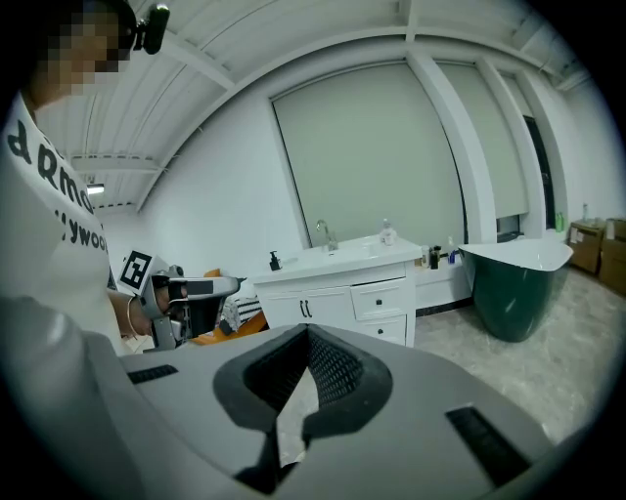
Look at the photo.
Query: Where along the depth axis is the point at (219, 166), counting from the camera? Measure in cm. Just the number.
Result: 137.6
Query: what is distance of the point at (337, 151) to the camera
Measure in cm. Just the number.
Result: 118.9
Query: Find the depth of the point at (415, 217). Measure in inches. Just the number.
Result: 45.2
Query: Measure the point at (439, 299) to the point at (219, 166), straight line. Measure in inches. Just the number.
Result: 102.2
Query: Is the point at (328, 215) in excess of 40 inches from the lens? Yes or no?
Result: Yes
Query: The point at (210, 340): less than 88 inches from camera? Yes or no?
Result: Yes
